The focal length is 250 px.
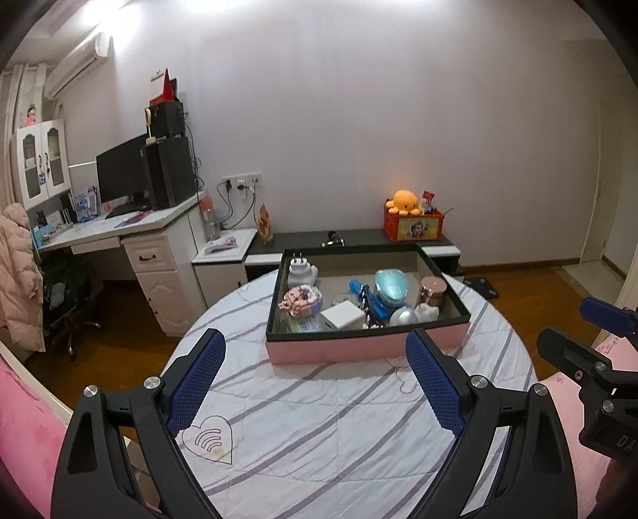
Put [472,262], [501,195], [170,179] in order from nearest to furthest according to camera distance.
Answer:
1. [170,179]
2. [501,195]
3. [472,262]

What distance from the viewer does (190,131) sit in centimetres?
120.1

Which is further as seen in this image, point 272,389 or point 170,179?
point 170,179

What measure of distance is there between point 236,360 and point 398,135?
4.632 feet

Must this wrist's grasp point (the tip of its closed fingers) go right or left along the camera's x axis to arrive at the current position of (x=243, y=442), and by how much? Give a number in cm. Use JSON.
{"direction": "left", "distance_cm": 7.6}

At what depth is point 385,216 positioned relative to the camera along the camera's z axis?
55.72 inches

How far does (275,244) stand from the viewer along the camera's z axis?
137.2cm

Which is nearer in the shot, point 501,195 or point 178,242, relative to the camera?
point 178,242

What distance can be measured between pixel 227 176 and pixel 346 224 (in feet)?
2.586

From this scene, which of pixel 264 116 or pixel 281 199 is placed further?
pixel 281 199

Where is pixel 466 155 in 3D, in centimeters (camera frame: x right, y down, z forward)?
(100.0, -69.7, 126.3)

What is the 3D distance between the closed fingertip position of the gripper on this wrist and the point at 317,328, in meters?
0.199

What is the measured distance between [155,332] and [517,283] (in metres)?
2.719

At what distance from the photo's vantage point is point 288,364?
30.8 cm

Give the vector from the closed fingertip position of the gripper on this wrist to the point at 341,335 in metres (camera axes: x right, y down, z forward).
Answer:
(0.034, 0.053, 0.156)

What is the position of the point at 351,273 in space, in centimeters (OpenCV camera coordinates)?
(7.7, 2.1, 49.0)

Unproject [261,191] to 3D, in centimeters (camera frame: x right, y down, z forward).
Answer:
(-30.6, -42.2, 140.4)

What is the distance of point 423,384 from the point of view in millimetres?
87

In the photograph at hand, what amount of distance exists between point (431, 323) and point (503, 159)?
173.1 centimetres

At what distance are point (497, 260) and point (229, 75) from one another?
2.335 meters

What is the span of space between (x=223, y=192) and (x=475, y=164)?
5.420 ft

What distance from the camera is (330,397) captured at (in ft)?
0.856

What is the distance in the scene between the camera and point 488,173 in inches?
51.33

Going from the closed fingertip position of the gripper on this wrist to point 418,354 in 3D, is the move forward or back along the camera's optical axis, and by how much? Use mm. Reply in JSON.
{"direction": "back", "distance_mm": 35}

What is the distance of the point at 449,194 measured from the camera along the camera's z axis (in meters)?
1.397

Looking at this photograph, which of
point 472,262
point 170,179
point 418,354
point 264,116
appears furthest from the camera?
point 472,262

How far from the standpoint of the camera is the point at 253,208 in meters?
1.446
